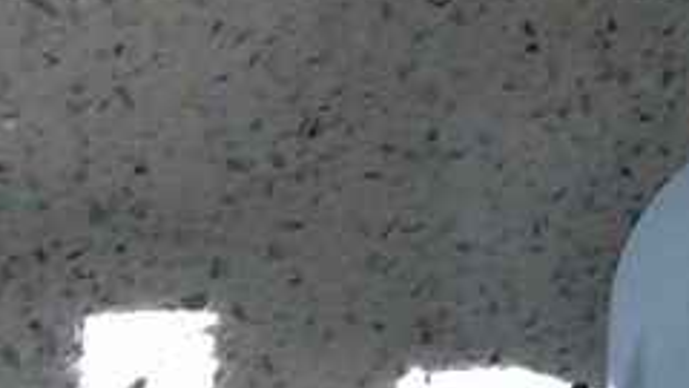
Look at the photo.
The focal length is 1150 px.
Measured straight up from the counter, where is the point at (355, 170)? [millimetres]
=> Approx. 0 mm
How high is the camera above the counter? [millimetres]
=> Approx. 171 mm
